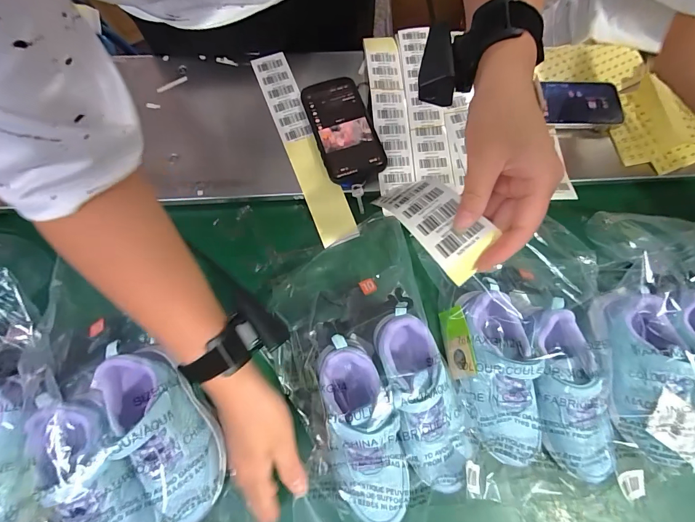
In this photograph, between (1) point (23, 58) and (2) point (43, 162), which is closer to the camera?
(1) point (23, 58)

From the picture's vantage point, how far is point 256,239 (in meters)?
0.49

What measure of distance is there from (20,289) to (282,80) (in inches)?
16.03

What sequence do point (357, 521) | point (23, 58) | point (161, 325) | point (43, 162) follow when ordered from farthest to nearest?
point (357, 521) → point (161, 325) → point (43, 162) → point (23, 58)

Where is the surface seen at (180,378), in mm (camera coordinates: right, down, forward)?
(-186, 130, 421)

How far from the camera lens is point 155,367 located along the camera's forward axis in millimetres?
403

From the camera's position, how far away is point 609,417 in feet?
1.25

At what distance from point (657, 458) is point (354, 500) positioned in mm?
330

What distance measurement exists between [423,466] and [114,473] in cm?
30.6

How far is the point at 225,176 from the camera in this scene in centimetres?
71.7

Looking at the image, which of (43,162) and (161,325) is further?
(161,325)

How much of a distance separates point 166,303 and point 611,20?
0.74 metres

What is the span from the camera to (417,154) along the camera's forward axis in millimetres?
482

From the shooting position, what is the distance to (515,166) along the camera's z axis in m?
0.24

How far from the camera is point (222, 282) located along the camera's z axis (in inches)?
15.25

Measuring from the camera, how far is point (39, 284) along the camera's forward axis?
17.20 inches

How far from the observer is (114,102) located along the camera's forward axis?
0.27 metres

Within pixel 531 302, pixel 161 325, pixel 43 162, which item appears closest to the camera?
pixel 43 162

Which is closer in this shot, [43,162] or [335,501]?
[43,162]

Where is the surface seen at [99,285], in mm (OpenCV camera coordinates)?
(-196, 18, 297)

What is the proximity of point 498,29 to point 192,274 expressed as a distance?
0.33m

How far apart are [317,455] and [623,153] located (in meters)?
0.57

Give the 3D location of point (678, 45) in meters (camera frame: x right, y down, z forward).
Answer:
(0.377, -0.245, 0.368)
